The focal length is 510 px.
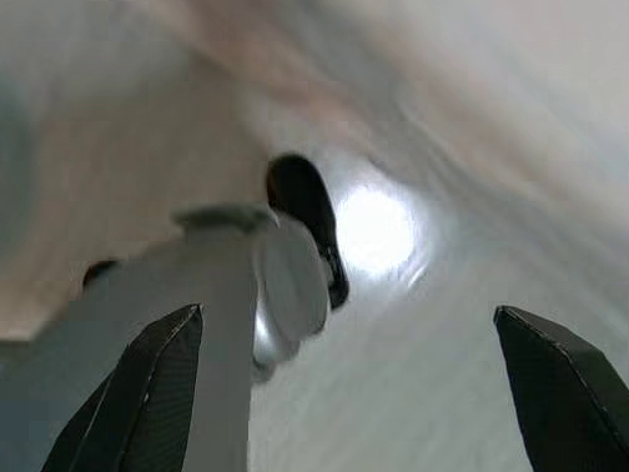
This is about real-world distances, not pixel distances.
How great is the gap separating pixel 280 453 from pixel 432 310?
26.8 cm

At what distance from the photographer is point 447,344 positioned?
61.7 cm

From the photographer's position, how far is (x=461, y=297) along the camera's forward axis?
614mm

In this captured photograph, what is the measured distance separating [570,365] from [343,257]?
20.87 inches

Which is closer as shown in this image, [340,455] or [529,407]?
[529,407]

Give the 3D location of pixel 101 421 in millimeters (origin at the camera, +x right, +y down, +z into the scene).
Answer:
(-32, 28, 74)

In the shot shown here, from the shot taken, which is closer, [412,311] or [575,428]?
[575,428]

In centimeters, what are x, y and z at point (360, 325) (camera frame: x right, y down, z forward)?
(5.7, 11.1, 62.7)

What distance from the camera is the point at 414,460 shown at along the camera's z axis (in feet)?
2.124

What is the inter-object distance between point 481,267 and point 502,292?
0.039 m

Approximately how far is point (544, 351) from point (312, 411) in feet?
1.939

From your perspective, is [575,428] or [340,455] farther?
[340,455]

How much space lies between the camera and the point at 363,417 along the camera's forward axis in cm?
64.4

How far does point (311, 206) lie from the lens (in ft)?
1.878

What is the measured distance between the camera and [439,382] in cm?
63.3

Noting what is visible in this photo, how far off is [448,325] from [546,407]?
1.787 ft

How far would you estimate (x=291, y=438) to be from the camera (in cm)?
64.3

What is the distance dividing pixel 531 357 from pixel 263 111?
0.522 metres

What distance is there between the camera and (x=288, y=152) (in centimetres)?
58.9

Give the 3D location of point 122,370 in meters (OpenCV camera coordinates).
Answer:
(-0.032, 0.023, 0.084)

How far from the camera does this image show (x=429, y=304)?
615 mm
